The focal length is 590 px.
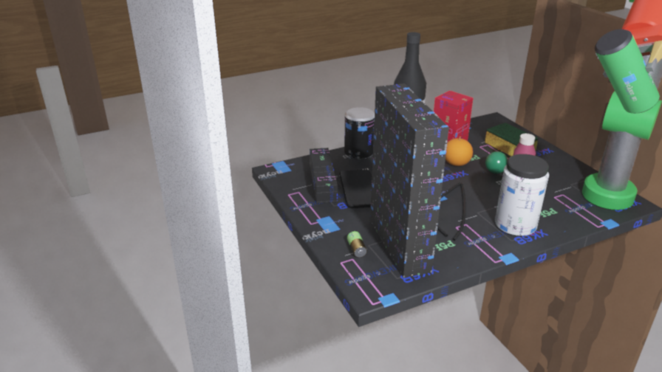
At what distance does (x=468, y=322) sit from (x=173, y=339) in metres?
1.071

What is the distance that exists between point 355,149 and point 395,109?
0.448 m

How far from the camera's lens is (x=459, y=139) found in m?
1.393

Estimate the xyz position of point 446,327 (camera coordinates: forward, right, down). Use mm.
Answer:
(2147, 422, 517)

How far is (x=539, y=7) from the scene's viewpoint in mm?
1561

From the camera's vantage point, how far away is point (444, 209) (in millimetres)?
1260

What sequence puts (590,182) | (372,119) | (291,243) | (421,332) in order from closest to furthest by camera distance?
(590,182), (372,119), (421,332), (291,243)

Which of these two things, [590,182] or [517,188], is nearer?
[517,188]

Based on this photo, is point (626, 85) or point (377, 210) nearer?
point (626, 85)

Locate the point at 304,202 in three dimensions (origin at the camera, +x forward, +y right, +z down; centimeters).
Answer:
(128.2, -5.9, 3.6)

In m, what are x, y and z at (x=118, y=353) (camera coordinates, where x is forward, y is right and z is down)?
(2.041, -0.738, 0.584)

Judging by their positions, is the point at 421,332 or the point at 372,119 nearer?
the point at 372,119

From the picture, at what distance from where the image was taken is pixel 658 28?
2.929ft

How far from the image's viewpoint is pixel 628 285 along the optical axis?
1504mm

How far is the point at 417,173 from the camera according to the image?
0.955 meters

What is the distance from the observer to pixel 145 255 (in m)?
2.503

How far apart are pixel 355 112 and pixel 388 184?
386 millimetres

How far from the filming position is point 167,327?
2148 millimetres

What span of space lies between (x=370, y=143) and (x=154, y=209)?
5.506ft

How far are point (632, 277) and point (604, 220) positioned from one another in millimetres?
363

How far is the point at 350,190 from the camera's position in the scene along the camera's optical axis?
4.291ft

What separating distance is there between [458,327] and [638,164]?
97.9 centimetres

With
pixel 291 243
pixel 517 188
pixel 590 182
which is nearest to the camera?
pixel 517 188
